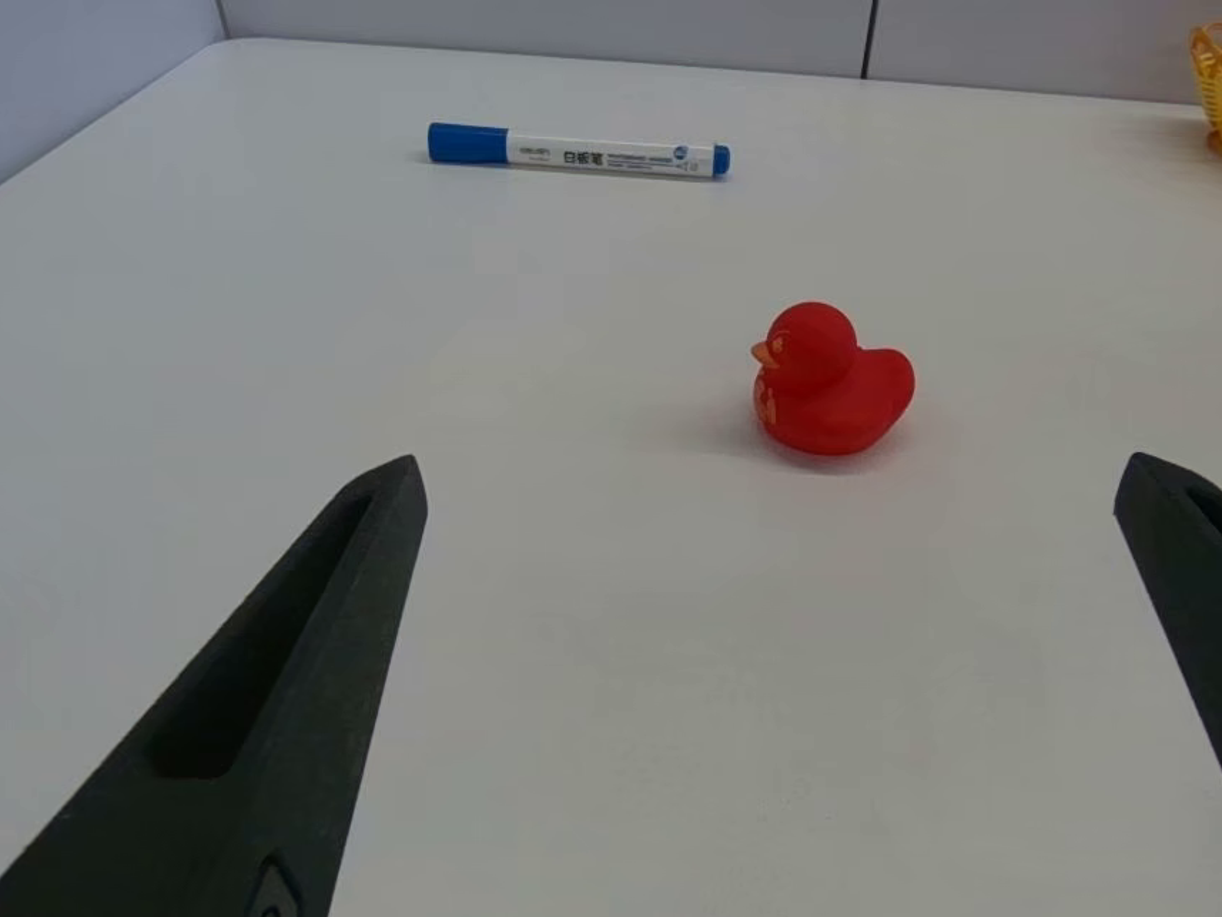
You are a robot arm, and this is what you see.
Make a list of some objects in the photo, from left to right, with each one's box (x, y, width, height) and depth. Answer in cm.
blue whiteboard marker: [428, 123, 303, 55]; 43.8 cm
red rubber duck: [751, 301, 163, 155]; 27.7 cm

